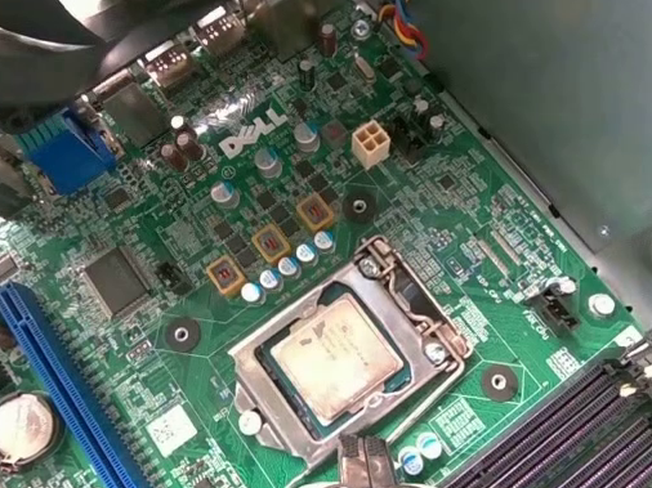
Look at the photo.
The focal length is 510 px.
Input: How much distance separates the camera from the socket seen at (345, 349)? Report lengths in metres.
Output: 0.162 m
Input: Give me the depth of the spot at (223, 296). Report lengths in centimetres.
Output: 17.4 cm
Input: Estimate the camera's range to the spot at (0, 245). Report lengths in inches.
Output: 7.1 in
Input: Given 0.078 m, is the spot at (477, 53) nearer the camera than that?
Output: no
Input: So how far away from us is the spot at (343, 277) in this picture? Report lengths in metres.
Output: 0.170 m
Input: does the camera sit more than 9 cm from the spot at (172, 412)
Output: yes
